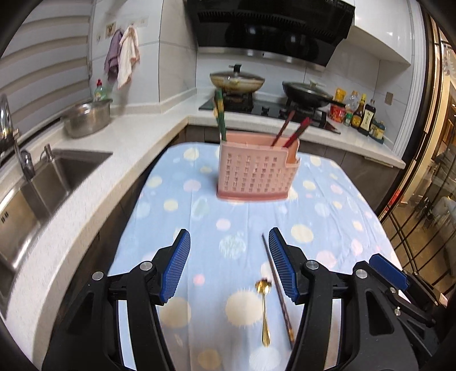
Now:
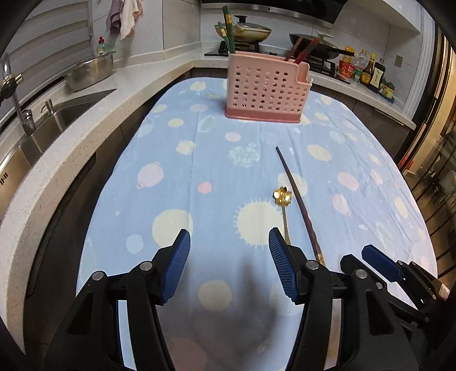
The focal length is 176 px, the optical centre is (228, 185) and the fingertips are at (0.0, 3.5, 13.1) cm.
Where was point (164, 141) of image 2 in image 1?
[161, 227]
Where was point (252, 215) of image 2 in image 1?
[238, 302]
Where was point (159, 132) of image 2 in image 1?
[156, 215]
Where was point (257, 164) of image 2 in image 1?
[243, 255]
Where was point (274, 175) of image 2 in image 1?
[258, 264]
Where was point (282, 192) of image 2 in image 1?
[262, 283]
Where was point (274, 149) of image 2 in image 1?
[260, 237]
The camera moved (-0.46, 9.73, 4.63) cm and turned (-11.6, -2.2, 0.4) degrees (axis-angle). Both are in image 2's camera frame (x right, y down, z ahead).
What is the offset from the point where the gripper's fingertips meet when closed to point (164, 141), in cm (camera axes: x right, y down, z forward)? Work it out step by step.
Match in image 1: (161, 227)
Lens distortion: too large to triangulate
Estimated depth ≈ 29.8 cm
Right of the camera ≈ -11.7 cm
Down from the camera ≈ -7.9 cm
Offset = (right, down, depth) - fingertips = (-11.7, -7.9, 29.8) - (0.0, 3.5, 13.1) = (-11.7, -11.4, 16.7) cm
Would the fingertips close on that exact spot? no
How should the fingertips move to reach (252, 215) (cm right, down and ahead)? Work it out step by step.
Match in image 1: (238, 302)
Lens distortion: too large to triangulate
Estimated depth ≈ 21.7 cm
Right of the camera = (x - centre x) × depth / focal length = (252 - 228) × 21.7 / 176 = 3.0 cm
Down from the camera = (y - centre y) × depth / focal length = (215 - 185) × 21.7 / 176 = 3.7 cm
Offset = (right, down, depth) - fingertips = (3.0, 3.7, 21.7) - (0.0, 3.5, 13.1) = (3.0, 0.2, 8.6) cm
Would the fingertips close on that exact spot? no
